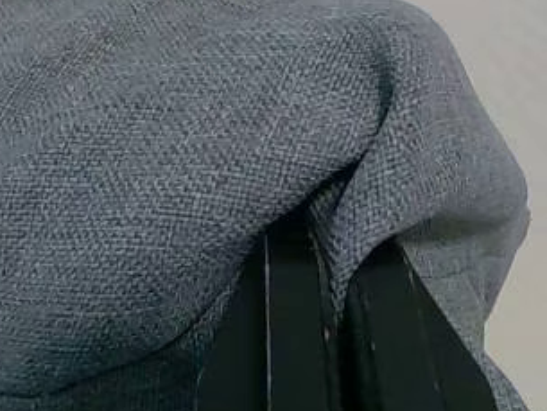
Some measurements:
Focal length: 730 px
Question: Give me the depth of the surface at 260,81.
Answer: About 0.096 m.

Question: Give me the depth of the surface at 83,261.
Answer: About 0.091 m.

Question: Give me the depth of the surface at 492,137.
Answer: About 0.119 m.

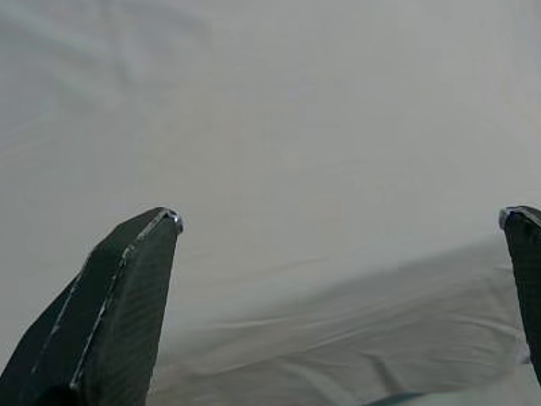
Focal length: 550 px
Question: Give me the depth of the surface at 91,103.
Answer: About 0.490 m.

Question: Give me the depth of the surface at 225,203.
Answer: About 0.423 m.

Question: Give me the depth of the surface at 95,145.
Answer: About 0.465 m.

